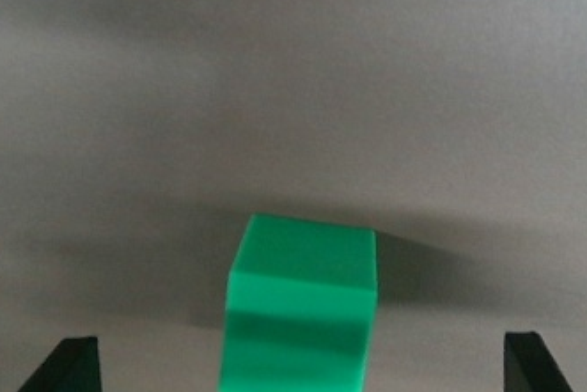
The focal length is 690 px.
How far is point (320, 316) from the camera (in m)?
0.163
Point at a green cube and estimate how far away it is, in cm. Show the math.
Position in the image: (302, 275)
Edges: (227, 303), (371, 323)
Apparent span = √((371 - 227)² + (323 - 303)²) = 145 px
True span ≈ 3.4 cm
Depth = focal length × true span / apparent span = 690 × 3.4 / 145 = 16.2 cm
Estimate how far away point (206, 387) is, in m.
0.203
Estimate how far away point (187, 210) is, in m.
0.188
